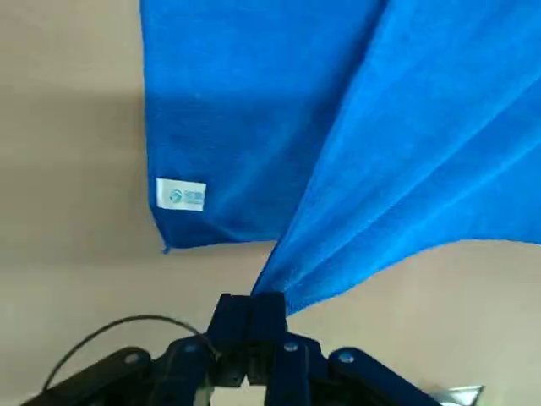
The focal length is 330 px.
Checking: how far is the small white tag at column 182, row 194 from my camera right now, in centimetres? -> 23.8
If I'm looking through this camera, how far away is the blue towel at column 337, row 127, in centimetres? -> 22.9
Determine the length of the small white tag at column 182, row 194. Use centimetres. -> 3.4
